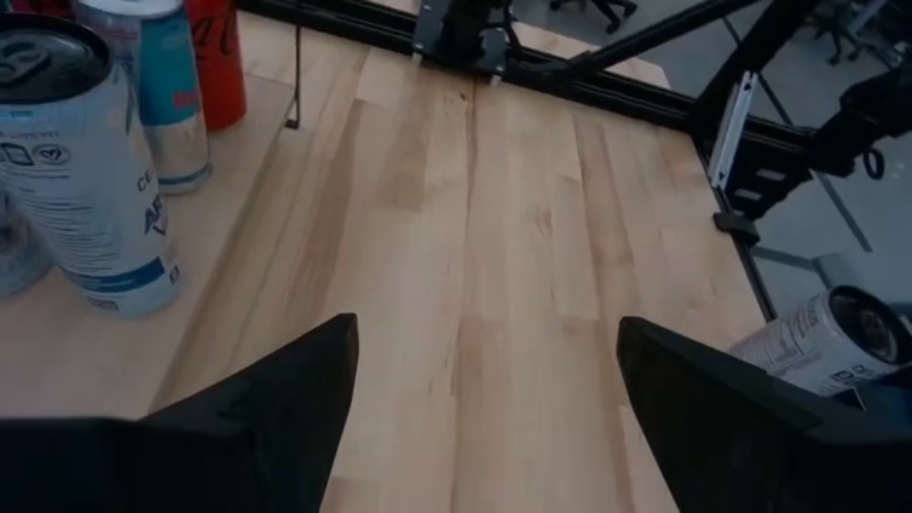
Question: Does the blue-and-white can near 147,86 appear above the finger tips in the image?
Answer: Yes.

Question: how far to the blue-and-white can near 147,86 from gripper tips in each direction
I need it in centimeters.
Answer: 18.5 centimeters to the left; 6.0 centimeters up; 17.6 centimeters forward.

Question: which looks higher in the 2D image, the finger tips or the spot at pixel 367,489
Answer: The finger tips.

